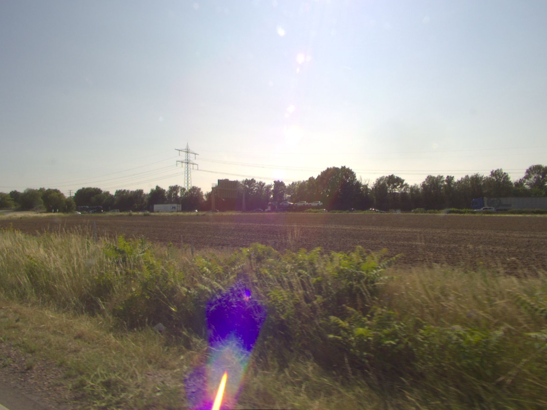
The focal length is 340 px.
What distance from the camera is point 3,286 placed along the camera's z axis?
6934 millimetres

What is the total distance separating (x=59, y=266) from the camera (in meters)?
6.72

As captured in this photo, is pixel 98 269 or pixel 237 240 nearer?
pixel 98 269

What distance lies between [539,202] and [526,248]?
84994 mm

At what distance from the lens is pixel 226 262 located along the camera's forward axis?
6.88 meters

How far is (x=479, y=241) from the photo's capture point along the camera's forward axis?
15.0 metres

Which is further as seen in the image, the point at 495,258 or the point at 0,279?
the point at 495,258

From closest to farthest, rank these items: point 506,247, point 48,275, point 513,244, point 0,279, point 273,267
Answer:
point 273,267, point 48,275, point 0,279, point 506,247, point 513,244

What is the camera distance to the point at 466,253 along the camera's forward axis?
11.4 meters

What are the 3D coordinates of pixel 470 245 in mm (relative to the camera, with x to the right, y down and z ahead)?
(7713, 1539, 13479)

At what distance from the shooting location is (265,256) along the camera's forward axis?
20.9ft

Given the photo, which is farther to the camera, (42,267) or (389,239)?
(389,239)

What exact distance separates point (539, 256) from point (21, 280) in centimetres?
1426

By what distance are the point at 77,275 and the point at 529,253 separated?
1329 centimetres

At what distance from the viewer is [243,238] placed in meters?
15.6

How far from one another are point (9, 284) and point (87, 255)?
1604 millimetres

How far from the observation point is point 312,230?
70.3 ft

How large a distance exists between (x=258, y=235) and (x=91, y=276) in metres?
11.0

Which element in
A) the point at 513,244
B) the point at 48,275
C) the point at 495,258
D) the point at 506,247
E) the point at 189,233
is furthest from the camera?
the point at 189,233

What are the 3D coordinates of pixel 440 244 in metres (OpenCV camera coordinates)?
(6.75, 1.54, 13.91)

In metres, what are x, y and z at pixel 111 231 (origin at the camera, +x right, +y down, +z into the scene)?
(-9.45, 1.49, 19.23)

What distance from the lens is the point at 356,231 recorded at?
2053cm

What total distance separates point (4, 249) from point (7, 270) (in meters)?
1.26
